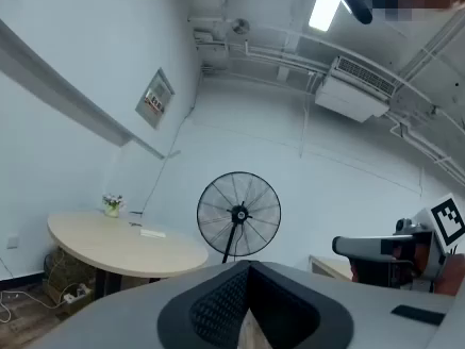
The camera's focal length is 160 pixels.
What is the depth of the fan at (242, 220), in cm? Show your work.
True size ≈ 83.6 cm
Edges: (220, 176), (257, 251)
Apparent size = sqrt((257 - 220)^2 + (251 - 176)^2) = 84 px
Distance from the camera = focal length * true size / apparent size = 160 * 83.6 / 84 = 159.2 cm
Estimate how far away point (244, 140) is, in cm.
226.4
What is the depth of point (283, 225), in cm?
205.8
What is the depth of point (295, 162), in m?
2.231
